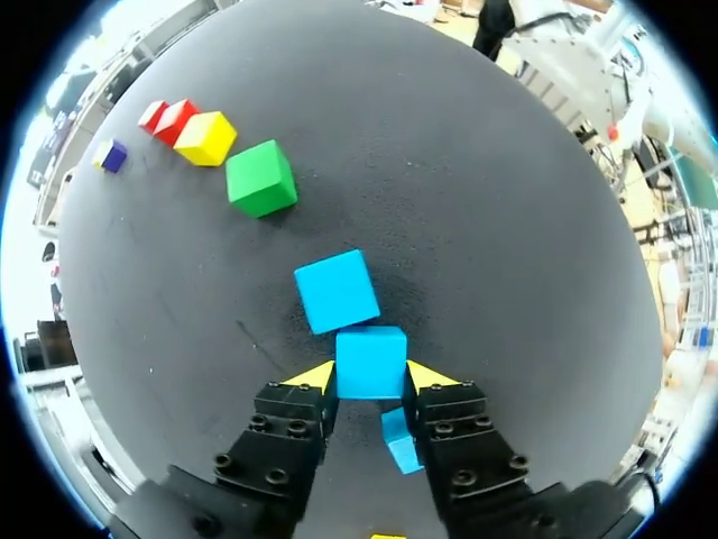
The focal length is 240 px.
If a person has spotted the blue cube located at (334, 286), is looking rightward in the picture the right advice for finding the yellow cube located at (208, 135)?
no
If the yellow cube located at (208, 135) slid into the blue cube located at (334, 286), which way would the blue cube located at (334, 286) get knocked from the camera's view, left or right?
right
